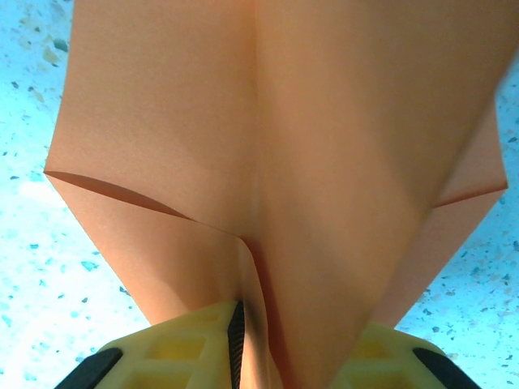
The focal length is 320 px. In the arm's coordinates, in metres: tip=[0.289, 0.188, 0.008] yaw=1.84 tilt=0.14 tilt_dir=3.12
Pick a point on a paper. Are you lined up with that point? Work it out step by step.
Paper: at (281, 138)
Spot straight below the gripper: (265, 315)
Error right in the image ≈ 0.004 m
Error up in the image ≈ 0.053 m
Image right, in the arm's axes = (cos(yaw), sin(yaw)) = (cos(1.84), sin(1.84)) = (-0.266, 0.964)
Image up, in the arm's axes = (-sin(yaw), cos(yaw)) = (-0.964, -0.266)
Move = error right · image right + error up · image up = 0.004 · (-0.266, 0.964) + 0.053 · (-0.964, -0.266) = (-0.052, -0.010) m
New position = tip + move = (0.289, 0.188) + (-0.052, -0.010) = (0.237, 0.178) m
Distance to move = √((-0.052)² + (-0.010)²) = 0.053 m
Lined up (within 0.02 m)? 0.053 ≥ 0.02, so no
